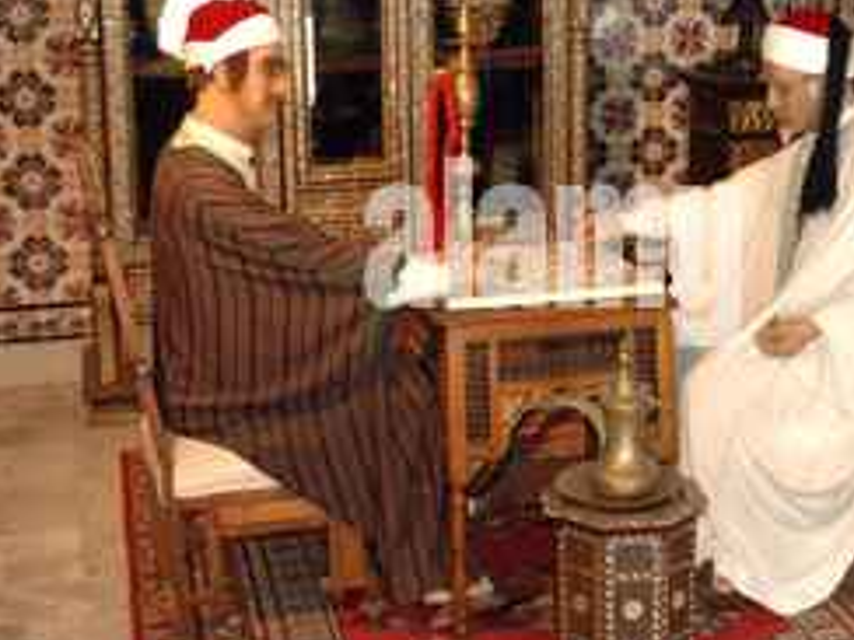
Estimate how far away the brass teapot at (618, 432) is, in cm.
302.9
